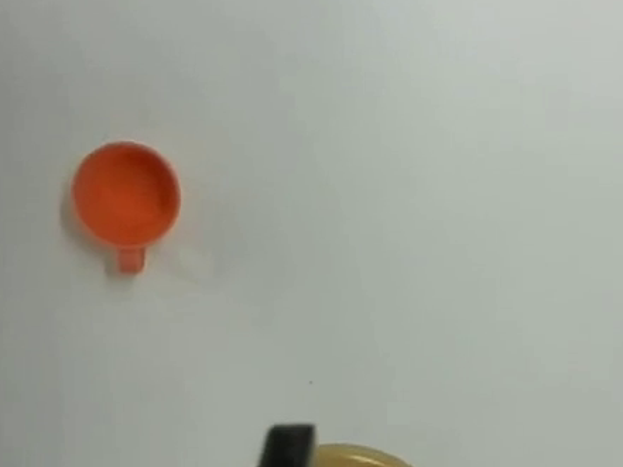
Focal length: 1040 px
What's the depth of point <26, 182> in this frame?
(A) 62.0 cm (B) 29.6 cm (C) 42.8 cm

A

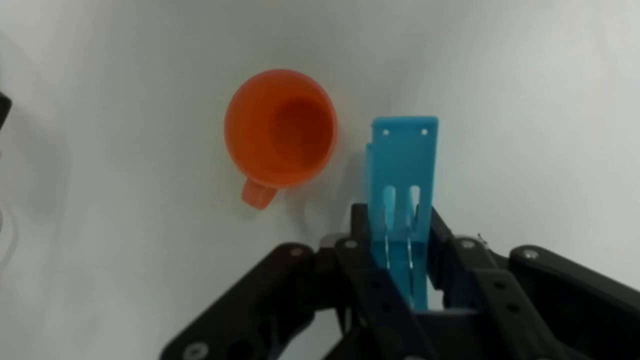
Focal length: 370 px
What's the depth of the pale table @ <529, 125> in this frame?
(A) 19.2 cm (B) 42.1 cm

A

